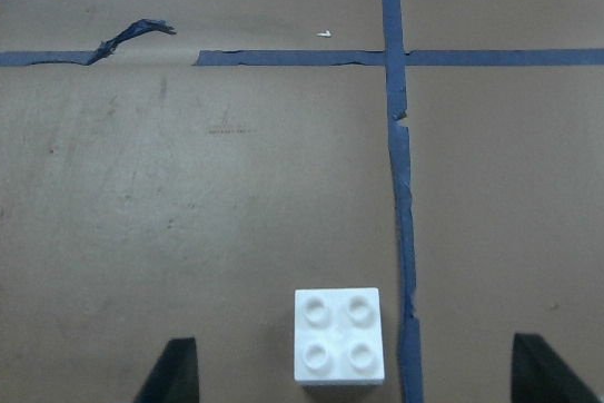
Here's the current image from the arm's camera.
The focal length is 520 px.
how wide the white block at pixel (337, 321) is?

About 3.1cm.

